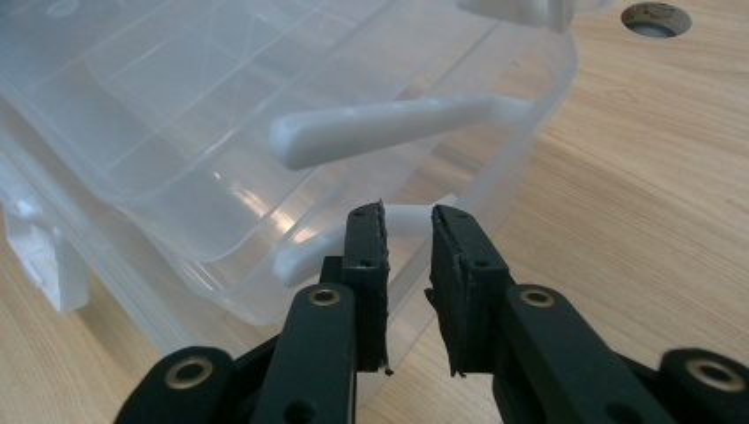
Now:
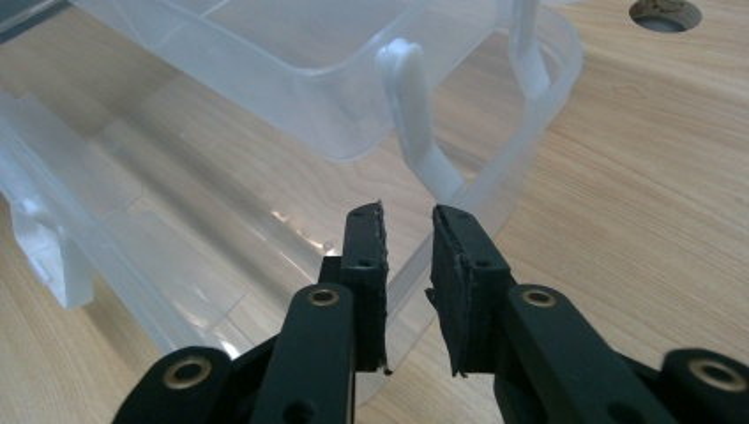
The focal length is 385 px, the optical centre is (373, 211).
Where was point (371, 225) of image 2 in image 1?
[373, 225]
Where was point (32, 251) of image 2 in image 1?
[25, 254]
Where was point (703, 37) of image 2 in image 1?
[694, 43]
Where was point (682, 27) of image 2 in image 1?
[673, 32]
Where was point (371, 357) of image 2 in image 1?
[373, 357]
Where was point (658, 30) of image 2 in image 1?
[649, 36]
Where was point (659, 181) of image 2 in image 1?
[653, 183]
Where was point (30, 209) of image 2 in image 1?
[25, 210]
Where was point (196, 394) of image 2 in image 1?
on the gripper
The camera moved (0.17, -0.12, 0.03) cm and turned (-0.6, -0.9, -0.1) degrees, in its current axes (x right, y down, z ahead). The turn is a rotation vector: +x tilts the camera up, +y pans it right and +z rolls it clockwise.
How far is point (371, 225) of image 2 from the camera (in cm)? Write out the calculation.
Match in image 1: (373, 225)
Lens distortion: small
Without the rotation = (373, 225) rotated by (0.6, 0.9, 0.1) degrees = (379, 221)
Shift in x = 379 - 371 = 8 px, too small to triangulate
Depth ≈ 9.5 cm
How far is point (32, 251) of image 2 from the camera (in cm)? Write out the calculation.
Match in image 1: (25, 254)
Lens distortion: small
Without the rotation = (25, 254) rotated by (0.6, 0.9, 0.1) degrees = (36, 249)
Shift in x = 36 - 32 = 4 px, too small to triangulate
Depth ≈ 20.3 cm
